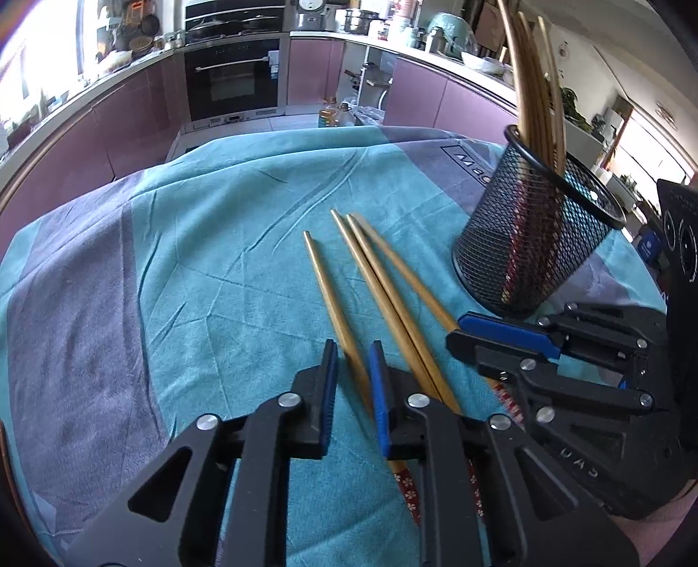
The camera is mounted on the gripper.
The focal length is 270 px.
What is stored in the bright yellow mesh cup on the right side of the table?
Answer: The mesh cup is black; it holds wooden sticks.
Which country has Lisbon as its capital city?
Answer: Portugal
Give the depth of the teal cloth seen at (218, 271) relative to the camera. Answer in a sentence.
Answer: The distance between the lens and the teal cloth seen at (218, 271) is 14.4 cm.
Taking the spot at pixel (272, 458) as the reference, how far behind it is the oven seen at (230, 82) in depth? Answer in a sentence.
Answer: With the spot at pixel (272, 458) set to zero depth, the oven seen at (230, 82) sits at 148.4 cm.
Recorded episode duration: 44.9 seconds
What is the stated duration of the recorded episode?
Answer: 44.9 seconds
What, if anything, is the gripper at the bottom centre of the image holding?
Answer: Its jaws appear open, with a wooden stick lying between them rather than clearly gripped.
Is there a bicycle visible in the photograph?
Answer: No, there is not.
